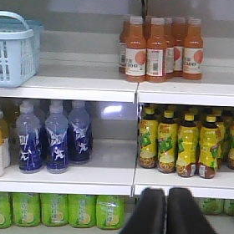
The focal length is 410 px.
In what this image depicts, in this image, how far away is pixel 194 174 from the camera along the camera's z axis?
1321 millimetres

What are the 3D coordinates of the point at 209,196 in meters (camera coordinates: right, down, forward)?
(0.281, 0.243, 1.249)

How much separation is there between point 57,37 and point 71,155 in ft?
1.405

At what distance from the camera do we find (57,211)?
1.492 meters

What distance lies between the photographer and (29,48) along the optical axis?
124.2 cm

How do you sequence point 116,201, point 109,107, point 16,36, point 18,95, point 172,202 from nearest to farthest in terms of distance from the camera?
point 172,202, point 16,36, point 18,95, point 116,201, point 109,107

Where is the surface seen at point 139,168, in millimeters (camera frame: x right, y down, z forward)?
(73, 172, 1384)

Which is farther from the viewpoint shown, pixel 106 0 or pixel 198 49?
pixel 106 0

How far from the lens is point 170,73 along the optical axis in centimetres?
134.4

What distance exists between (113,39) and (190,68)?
0.320 meters

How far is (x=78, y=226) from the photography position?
4.936ft

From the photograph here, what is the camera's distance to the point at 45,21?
58.86 inches

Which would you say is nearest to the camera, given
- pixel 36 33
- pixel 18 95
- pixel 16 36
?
pixel 16 36

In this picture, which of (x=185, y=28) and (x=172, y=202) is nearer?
(x=172, y=202)

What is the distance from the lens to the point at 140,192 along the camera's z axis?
126.6 centimetres

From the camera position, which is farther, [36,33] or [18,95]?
[36,33]

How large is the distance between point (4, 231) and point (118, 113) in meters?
0.568

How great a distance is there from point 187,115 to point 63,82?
1.283 ft

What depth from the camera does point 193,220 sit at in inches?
3.75

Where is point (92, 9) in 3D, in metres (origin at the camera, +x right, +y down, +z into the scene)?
(-0.085, -0.375, 1.465)

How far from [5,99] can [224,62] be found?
776 millimetres

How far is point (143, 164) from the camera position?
1381 millimetres

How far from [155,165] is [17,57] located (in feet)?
1.833
